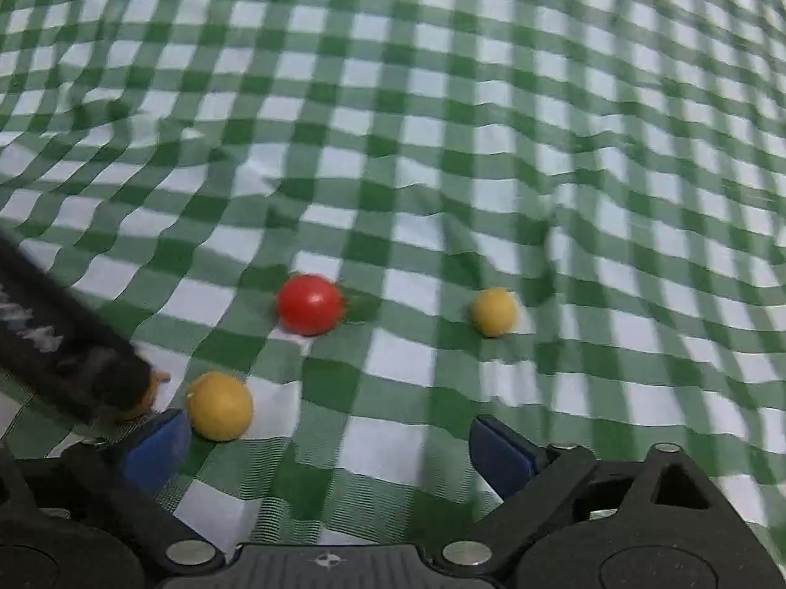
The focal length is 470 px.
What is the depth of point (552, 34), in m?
0.38
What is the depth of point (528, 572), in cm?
5.0
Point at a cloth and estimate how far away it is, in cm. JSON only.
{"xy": [423, 98], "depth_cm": 38.1}
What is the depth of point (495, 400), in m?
0.21
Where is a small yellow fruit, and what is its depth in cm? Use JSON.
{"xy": [217, 403], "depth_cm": 16.9}
